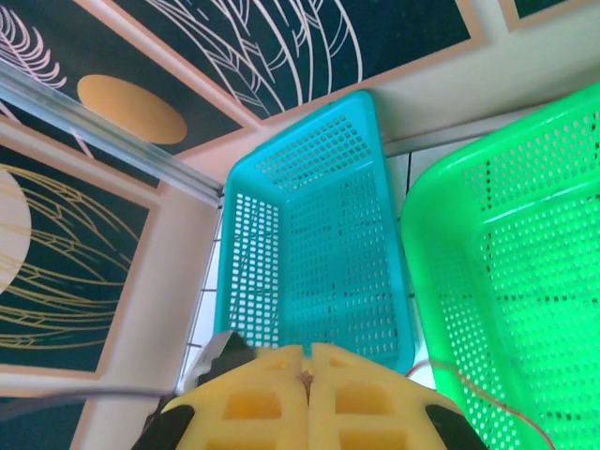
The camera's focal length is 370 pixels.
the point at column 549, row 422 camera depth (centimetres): 31
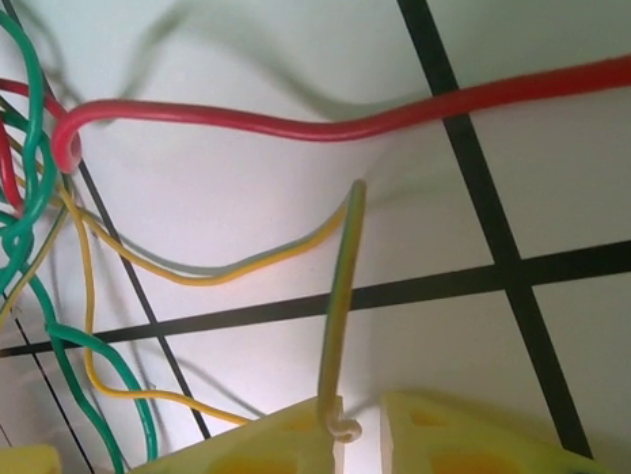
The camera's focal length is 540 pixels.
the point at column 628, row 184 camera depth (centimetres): 6
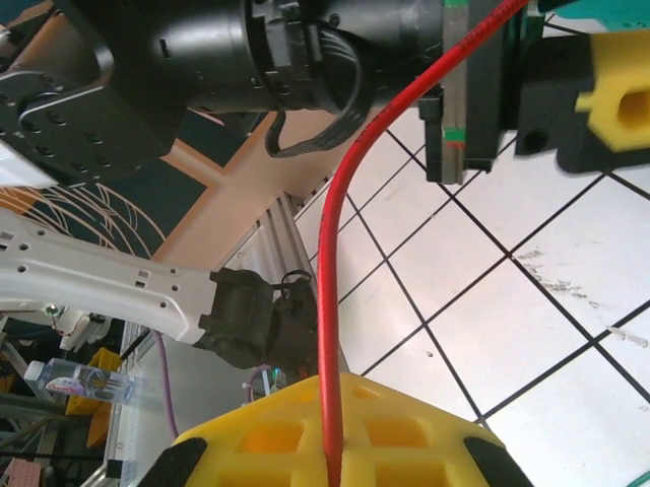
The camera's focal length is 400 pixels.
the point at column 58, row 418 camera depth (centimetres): 300
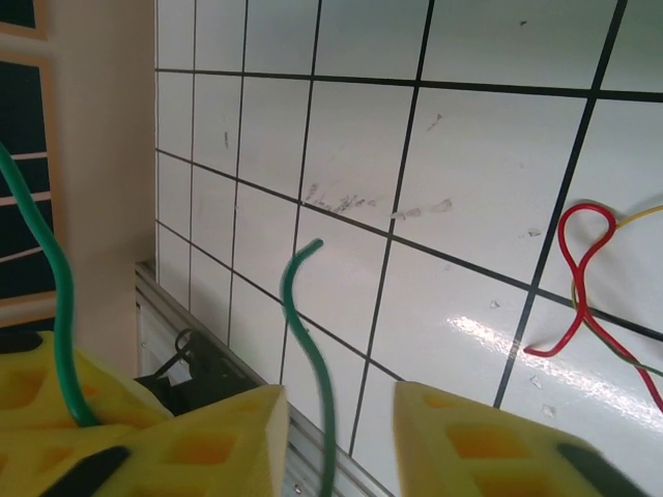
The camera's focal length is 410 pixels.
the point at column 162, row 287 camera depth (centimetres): 60
